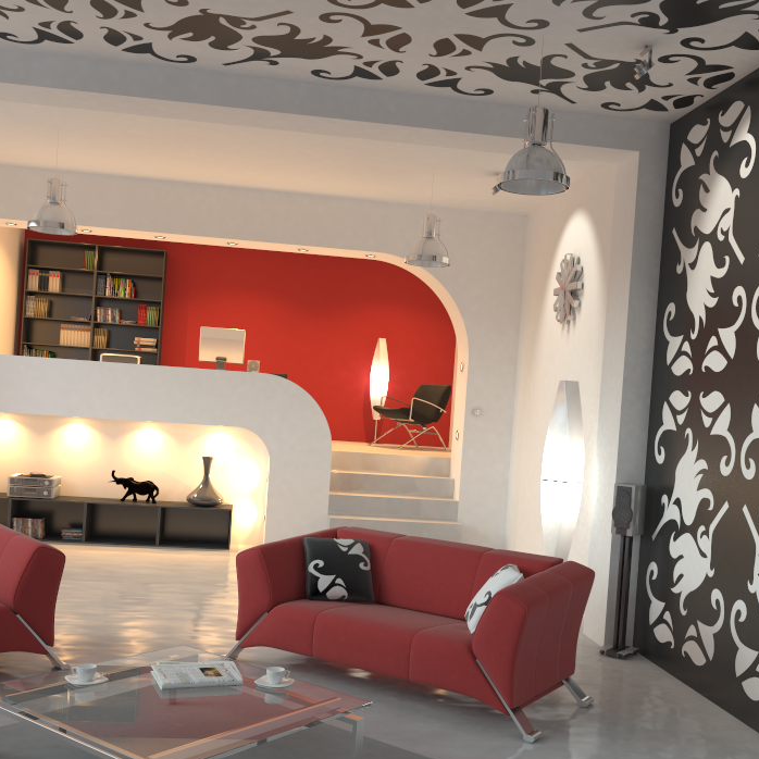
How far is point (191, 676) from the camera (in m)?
4.127
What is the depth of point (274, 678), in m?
4.088
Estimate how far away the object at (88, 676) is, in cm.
398.1
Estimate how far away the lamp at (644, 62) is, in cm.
509.2
